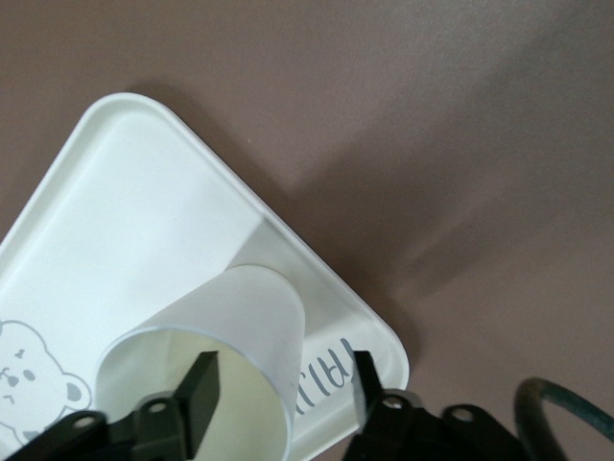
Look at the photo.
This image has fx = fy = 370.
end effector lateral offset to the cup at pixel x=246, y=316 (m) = left 0.014
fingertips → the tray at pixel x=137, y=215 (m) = 0.116
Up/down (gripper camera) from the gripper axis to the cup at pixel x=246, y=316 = up
